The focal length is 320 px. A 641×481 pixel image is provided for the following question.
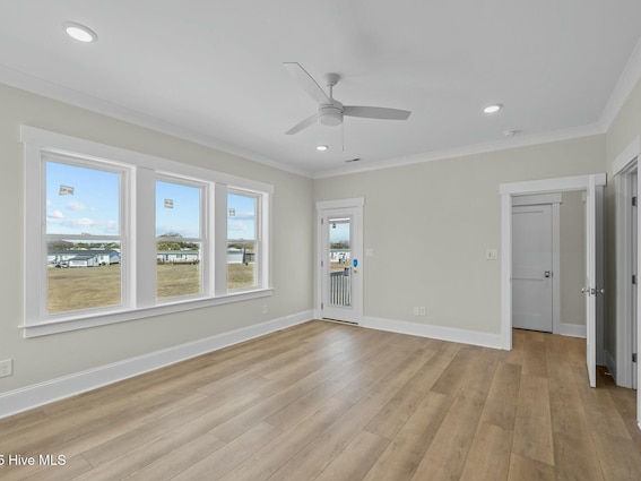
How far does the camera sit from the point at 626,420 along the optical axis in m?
2.44

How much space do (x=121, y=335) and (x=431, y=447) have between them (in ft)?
10.0

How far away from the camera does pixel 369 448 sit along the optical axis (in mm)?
2150

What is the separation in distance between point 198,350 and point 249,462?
227 cm

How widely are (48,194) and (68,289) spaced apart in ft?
2.94

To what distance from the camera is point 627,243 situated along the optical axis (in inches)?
118

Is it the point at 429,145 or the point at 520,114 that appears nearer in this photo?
the point at 520,114

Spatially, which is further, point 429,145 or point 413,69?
point 429,145

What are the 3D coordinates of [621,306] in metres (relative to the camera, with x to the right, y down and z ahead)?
(2.90, 0.63, 3.05)

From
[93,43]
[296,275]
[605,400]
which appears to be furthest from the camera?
[296,275]

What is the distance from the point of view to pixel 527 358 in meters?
3.86

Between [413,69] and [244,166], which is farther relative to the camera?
[244,166]

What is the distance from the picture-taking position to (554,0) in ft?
5.98

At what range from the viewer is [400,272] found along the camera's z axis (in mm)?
5039

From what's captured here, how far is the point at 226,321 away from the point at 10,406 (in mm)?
2184

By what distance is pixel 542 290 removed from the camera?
513 cm

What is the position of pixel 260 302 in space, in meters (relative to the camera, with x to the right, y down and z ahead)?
(-0.92, 0.96, 4.93)

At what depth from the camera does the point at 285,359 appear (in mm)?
3851

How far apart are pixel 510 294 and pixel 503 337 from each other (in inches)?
22.5

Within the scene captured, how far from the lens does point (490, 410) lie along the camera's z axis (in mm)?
2642

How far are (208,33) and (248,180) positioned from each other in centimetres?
265

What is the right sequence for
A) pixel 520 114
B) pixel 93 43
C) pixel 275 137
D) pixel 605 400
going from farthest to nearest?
1. pixel 275 137
2. pixel 520 114
3. pixel 605 400
4. pixel 93 43

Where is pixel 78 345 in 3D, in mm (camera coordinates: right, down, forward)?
(-2248, 978, 3005)
